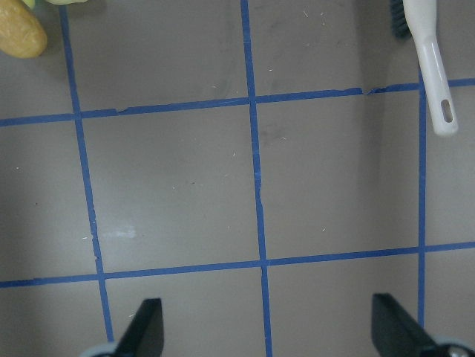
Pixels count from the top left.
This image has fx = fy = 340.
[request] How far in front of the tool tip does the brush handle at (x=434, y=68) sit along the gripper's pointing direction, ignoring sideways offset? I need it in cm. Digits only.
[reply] 26.4
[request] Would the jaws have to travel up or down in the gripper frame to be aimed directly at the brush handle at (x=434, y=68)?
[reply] up
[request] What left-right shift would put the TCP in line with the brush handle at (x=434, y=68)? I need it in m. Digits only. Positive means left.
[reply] -0.216
